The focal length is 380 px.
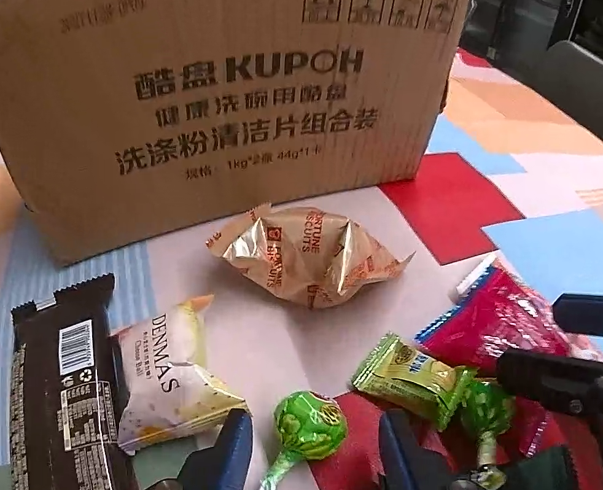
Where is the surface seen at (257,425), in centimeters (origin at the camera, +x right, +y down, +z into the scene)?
(-1.7, 6.8, 13.2)

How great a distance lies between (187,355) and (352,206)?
14.0 centimetres

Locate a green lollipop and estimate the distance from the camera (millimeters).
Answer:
(309, 418), 112 millimeters

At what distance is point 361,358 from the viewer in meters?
0.154

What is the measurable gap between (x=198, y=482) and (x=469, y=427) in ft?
0.332

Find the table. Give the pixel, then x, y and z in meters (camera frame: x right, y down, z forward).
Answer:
(552, 201), at (0.203, -0.047, 0.261)

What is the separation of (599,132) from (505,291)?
574 mm

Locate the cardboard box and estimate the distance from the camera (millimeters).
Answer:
[221,96], 159 millimeters

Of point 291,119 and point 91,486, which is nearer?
point 91,486

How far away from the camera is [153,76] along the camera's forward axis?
13.8 centimetres

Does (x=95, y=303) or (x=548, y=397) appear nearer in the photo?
(x=548, y=397)

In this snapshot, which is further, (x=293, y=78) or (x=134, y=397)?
(x=293, y=78)

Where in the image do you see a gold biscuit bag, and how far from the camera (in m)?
[311,256], 0.154 m

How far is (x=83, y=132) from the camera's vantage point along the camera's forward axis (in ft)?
0.460

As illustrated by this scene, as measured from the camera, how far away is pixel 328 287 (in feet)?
0.474

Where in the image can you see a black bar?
(65, 409)

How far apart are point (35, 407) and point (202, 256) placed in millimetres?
111

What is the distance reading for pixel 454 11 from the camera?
15.9cm

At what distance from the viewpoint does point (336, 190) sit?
0.232 metres

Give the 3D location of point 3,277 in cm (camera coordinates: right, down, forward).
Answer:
(-18.6, 0.8, 18.2)

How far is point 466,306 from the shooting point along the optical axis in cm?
15.7

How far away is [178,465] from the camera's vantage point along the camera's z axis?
0.386 ft
